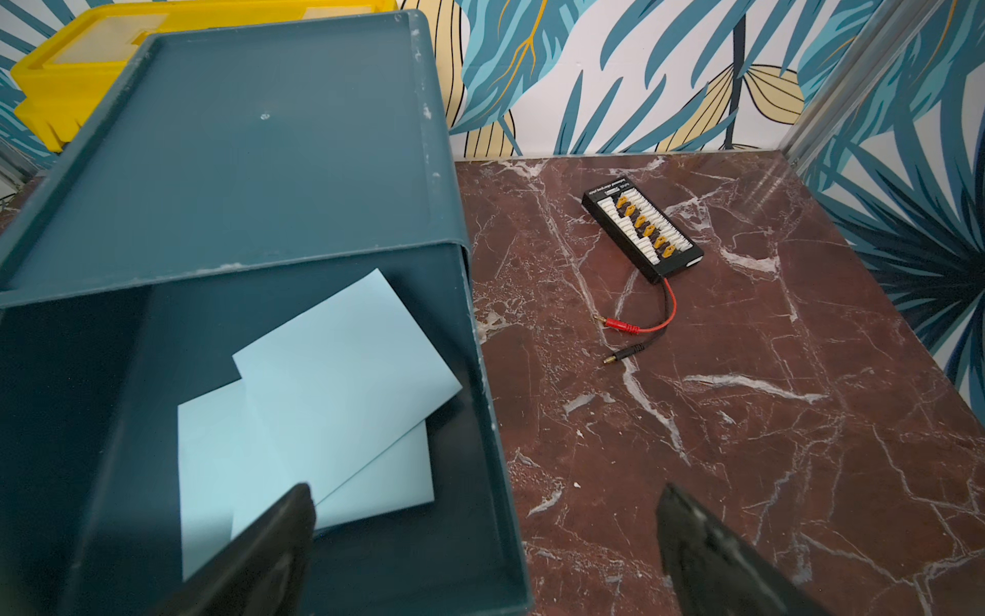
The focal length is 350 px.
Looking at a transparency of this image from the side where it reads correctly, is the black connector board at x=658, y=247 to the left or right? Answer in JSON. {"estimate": "right"}
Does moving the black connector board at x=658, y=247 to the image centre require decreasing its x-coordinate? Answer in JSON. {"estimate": "yes"}
